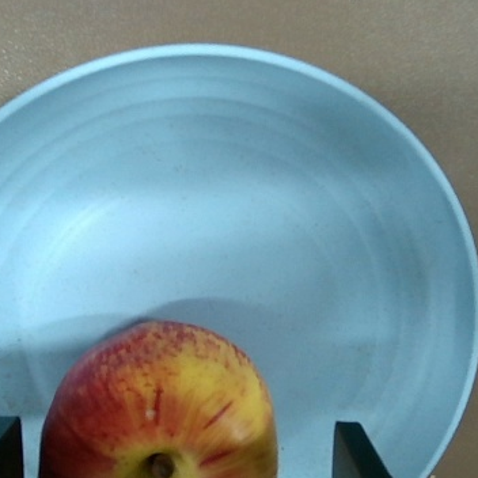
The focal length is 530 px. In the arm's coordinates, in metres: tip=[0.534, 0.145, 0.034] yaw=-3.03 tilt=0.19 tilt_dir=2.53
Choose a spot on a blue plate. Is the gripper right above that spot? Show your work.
Blue plate: pixel (224, 189)
Where the gripper would land: (179, 452)
Offset right in the image ≈ 0.021 m
Offset up in the image ≈ 0.078 m
Image right, in the arm's axes = (cos(yaw), sin(yaw)) = (cos(-3.03), sin(-3.03)) = (-0.994, -0.111)
Image up, in the arm's axes = (-sin(yaw), cos(yaw)) = (0.111, -0.994)
Move = offset right · image right + offset up · image up = 0.021 · (-0.994, -0.111) + 0.078 · (0.111, -0.994) = (-0.012, -0.080) m
Goal = tip + move = (0.534, 0.145) + (-0.012, -0.080) = (0.522, 0.065) m
Distance to move = √((-0.012)² + (-0.080)²) = 0.081 m
Lined up (within 0.02 m)? 0.081 ≥ 0.02, so no
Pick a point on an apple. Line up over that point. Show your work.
Apple: pixel (158, 454)
Where the gripper would land: (179, 452)
Offset right in the image ≈ -0.007 m
Offset up in the image ≈ 0.013 m
Image right, in the arm's axes = (cos(yaw), sin(yaw)) = (cos(-3.03), sin(-3.03)) = (-0.994, -0.111)
Image up, in the arm's axes = (-sin(yaw), cos(yaw)) = (0.111, -0.994)
Move = offset right · image right + offset up · image up = -0.007 · (-0.994, -0.111) + 0.013 · (0.111, -0.994) = (0.008, -0.012) m
Goal = tip + move = (0.534, 0.145) + (0.008, -0.012) = (0.542, 0.133) m
Distance to move = √(0.008² + (-0.012)²) = 0.014 m
Lined up before the move (within 0.02 m)? 0.014 < 0.02, so yes
